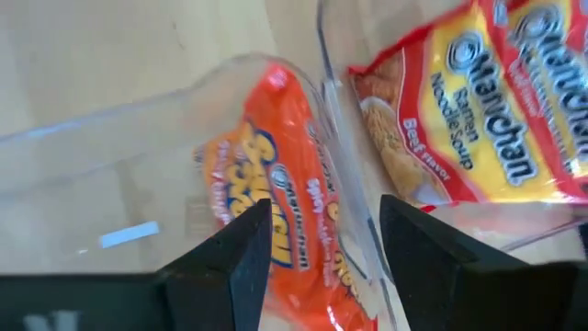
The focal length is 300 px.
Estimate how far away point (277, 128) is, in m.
0.145
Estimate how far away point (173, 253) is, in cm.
21.7
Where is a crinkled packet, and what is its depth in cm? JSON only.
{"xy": [464, 143], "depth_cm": 18.1}
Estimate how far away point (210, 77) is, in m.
0.229
